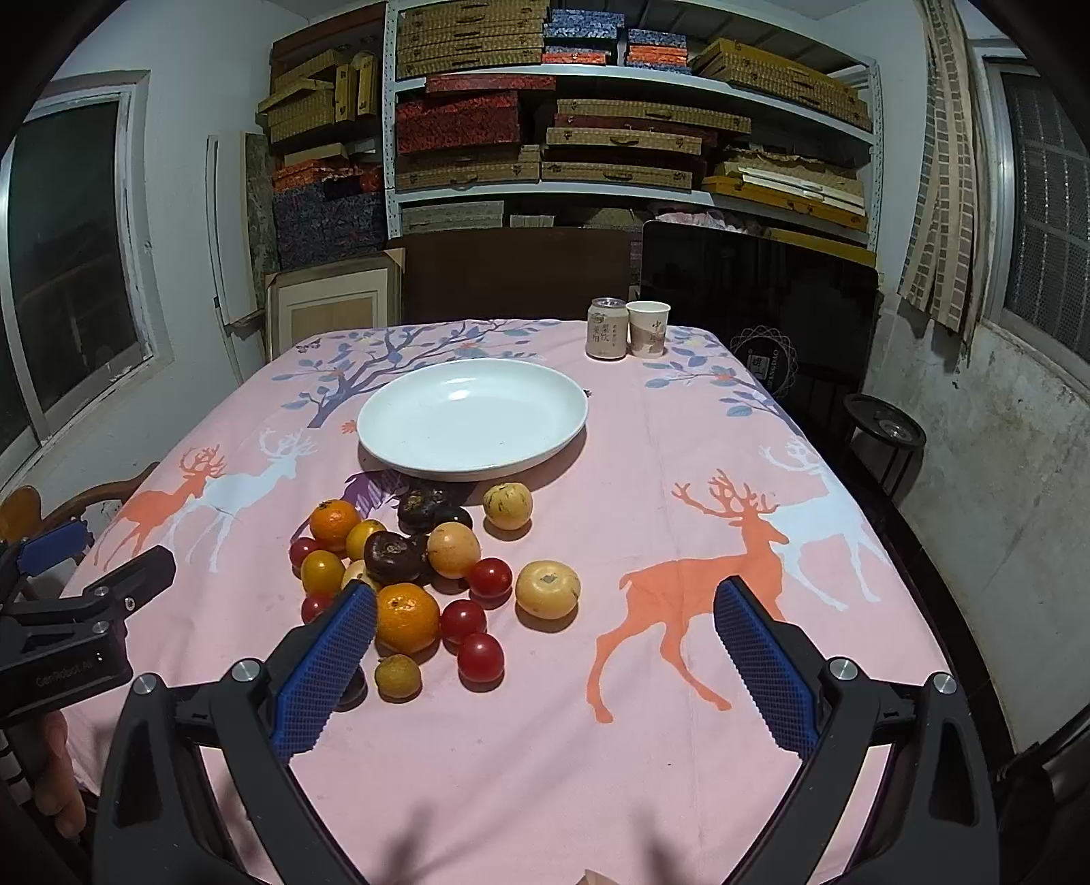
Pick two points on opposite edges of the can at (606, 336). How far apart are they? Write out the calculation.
Actual size ≈ 9.8 cm
Opposite edges: (605, 359), (608, 297)
Size in the image = √((608 − 605)² + (359 − 297)²) = 62 px
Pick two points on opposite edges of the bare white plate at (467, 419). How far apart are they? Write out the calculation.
Actual size ≈ 25.2 cm
Opposite edges: (358, 433), (587, 406)
Size in the image = √((587 − 358)² + (433 − 406)²) = 231 px
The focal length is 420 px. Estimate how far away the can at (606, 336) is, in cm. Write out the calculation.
Distance from the camera = focal length × actual size / size in the image = 420 × 9.8 / 62 = 66.4 cm
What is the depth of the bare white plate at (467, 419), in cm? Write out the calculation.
Distance from the camera = focal length × actual size / size in the image = 420 × 25.2 / 231 = 45.8 cm
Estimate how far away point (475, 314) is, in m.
1.461
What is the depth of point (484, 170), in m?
1.187
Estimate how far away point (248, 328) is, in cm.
136.7
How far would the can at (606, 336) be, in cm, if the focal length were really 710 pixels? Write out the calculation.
Distance from the camera = focal length × actual size / size in the image = 710 × 9.8 / 62 = 112.2 cm
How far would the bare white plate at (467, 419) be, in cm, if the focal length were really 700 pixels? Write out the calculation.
Distance from the camera = focal length × actual size / size in the image = 700 × 25.2 / 231 = 76.4 cm
